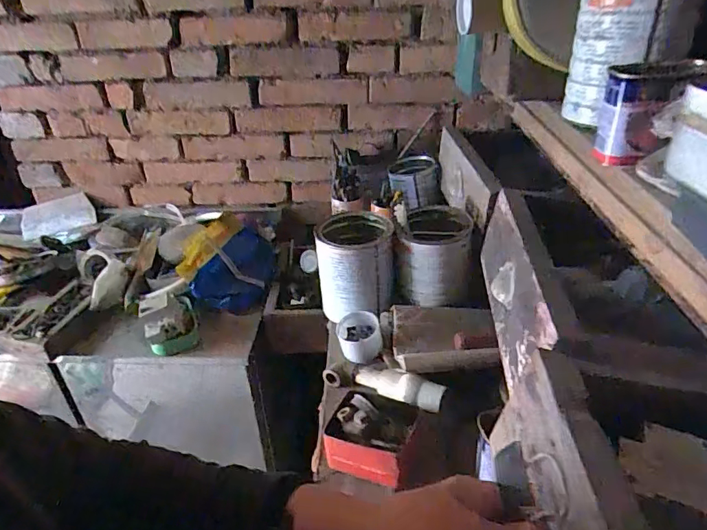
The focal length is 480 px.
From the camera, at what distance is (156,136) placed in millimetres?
1089

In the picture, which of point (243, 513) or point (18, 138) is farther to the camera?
point (18, 138)

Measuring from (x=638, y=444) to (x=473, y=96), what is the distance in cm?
75.0

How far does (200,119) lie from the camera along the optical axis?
1071 millimetres

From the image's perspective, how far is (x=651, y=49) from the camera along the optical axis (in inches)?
21.85

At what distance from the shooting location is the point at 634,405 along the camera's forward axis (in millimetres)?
372

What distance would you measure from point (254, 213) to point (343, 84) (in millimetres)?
358

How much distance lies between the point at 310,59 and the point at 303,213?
1.109 feet

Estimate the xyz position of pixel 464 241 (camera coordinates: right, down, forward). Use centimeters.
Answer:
(16.6, -3.5, 71.7)

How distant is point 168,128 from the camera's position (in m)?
1.082

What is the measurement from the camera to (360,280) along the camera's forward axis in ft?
2.470

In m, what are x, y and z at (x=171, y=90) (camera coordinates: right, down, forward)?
(-0.389, -0.374, 1.027)

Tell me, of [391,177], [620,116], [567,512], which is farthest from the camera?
[391,177]

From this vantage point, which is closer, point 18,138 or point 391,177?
point 391,177

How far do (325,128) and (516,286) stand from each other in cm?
66.1

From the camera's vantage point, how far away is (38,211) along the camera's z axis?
117.1 cm

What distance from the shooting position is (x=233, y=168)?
44.30 inches

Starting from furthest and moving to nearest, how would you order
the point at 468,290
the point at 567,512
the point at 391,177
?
the point at 391,177 → the point at 468,290 → the point at 567,512

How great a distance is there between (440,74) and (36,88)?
0.858 metres

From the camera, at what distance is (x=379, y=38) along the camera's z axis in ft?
3.029

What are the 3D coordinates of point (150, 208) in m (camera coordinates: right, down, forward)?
(-0.492, -0.137, 1.163)

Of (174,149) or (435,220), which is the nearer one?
(435,220)

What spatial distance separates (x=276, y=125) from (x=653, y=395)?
90.9 cm
